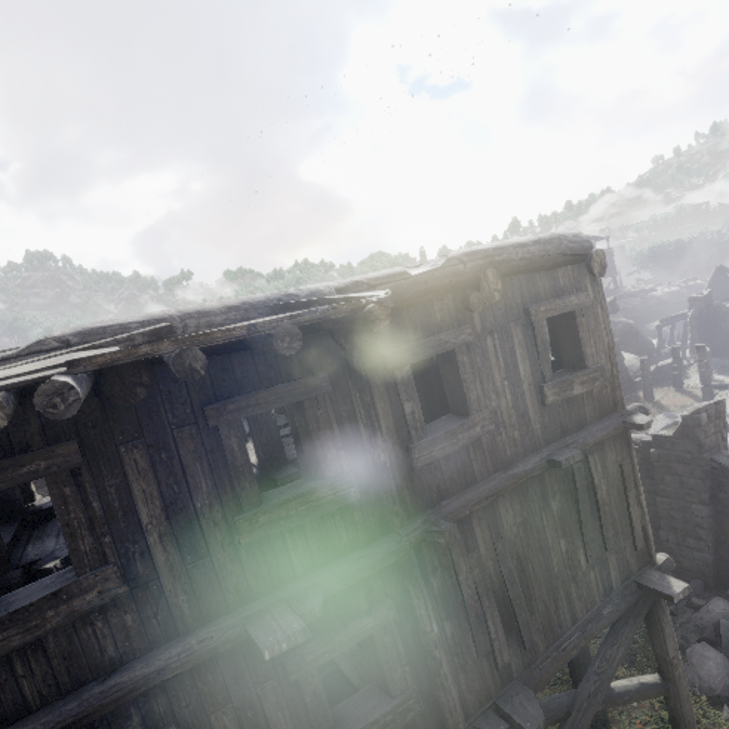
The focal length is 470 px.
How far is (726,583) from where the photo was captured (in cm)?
1223

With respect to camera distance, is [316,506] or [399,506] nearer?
[316,506]

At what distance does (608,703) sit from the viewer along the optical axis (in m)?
7.26

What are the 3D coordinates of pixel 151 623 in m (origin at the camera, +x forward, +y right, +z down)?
(4.16, -1.93, 2.35)

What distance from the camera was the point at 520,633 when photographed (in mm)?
6106

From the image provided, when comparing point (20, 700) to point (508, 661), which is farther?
point (508, 661)

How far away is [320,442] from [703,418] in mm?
11267

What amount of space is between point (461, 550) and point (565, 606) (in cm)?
235

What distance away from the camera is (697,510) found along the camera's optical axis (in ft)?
40.1

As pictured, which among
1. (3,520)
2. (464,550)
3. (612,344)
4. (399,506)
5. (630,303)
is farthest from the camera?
(630,303)

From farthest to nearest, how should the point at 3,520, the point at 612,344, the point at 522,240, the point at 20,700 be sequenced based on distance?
the point at 3,520 > the point at 612,344 > the point at 522,240 > the point at 20,700

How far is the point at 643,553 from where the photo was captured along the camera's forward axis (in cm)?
780

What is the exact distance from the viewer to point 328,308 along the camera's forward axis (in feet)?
12.5

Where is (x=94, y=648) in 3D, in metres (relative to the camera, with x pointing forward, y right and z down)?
(3.93, -2.32, 2.45)

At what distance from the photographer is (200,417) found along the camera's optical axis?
4542 mm

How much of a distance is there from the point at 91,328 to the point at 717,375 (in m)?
41.1

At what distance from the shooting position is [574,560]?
688 centimetres

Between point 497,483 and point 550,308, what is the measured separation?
257 centimetres

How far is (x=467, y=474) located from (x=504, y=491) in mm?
596

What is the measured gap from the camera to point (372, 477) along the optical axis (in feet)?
17.6

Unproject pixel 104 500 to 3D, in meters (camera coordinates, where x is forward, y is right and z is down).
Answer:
(4.09, -2.27, 1.20)

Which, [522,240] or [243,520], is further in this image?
[522,240]

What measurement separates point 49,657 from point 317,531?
251 centimetres
